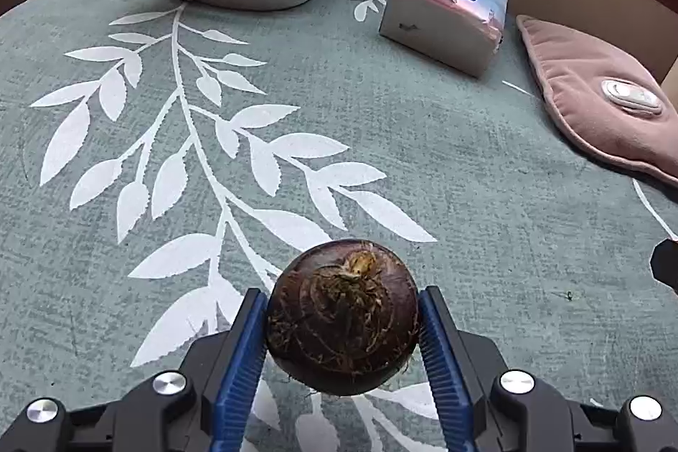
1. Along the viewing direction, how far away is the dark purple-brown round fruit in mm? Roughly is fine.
106
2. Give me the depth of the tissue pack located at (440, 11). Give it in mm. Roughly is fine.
313
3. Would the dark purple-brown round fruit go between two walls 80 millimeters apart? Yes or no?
Yes.
